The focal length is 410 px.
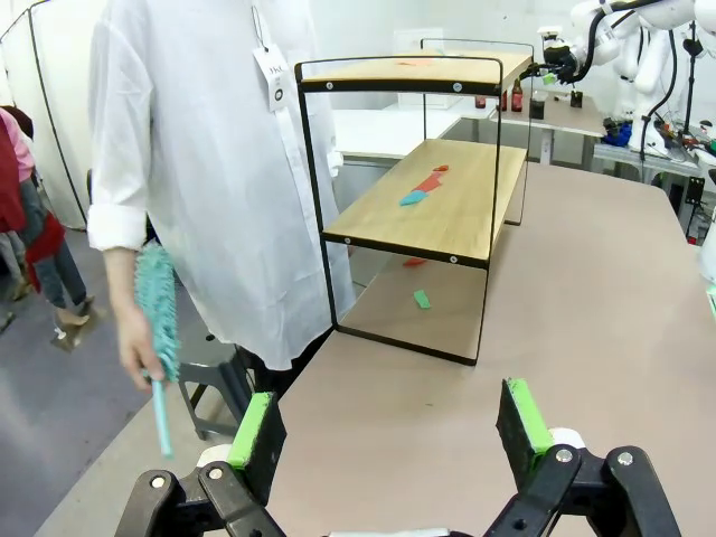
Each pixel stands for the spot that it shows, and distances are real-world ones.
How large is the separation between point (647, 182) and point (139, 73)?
2206 millimetres

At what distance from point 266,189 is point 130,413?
143.1 cm

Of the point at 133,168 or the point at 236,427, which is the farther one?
the point at 236,427

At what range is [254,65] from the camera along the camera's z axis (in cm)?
55.1

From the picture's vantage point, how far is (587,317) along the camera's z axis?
547 millimetres

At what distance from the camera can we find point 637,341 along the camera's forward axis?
49.1cm

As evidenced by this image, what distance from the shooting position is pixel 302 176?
2.273 feet

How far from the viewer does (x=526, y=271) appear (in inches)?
25.71

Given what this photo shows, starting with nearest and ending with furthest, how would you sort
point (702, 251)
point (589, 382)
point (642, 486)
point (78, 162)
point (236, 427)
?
point (642, 486), point (589, 382), point (702, 251), point (236, 427), point (78, 162)

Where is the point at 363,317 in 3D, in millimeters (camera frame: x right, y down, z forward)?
(-1, 61, 602)

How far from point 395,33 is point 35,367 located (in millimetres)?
3009

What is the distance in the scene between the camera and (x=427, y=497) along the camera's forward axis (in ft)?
1.19

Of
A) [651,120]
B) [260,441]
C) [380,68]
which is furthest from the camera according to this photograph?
[651,120]

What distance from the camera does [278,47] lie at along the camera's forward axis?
0.59 meters

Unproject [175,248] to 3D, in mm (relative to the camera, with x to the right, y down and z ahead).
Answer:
(-315, -45, 630)

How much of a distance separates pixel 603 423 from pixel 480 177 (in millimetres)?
389

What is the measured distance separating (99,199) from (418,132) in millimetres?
1125

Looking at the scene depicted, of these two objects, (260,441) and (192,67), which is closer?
(260,441)

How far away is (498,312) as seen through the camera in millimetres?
577

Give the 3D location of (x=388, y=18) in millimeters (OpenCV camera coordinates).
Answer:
(169, -1716, 2335)

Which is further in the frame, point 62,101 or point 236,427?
point 62,101

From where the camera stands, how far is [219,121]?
1.730 feet

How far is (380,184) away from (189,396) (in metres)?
1.26
